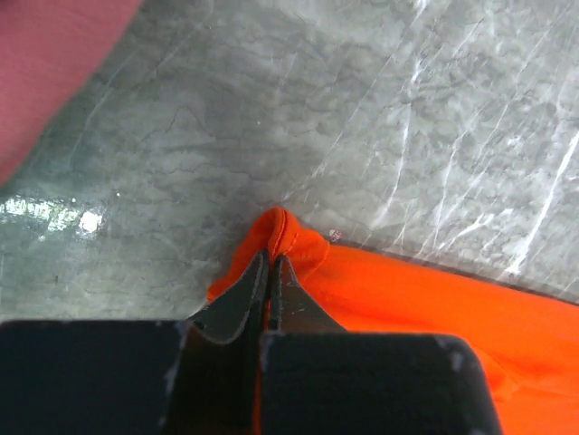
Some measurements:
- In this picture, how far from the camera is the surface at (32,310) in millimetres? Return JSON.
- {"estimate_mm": 148}
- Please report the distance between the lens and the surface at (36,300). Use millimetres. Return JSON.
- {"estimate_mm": 147}
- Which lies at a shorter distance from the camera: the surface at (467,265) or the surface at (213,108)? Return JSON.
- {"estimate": "surface at (213,108)"}
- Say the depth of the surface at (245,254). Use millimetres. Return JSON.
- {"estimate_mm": 168}
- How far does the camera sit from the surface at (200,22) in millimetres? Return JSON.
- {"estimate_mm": 132}
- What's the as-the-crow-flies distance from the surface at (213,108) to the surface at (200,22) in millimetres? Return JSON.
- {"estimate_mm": 31}
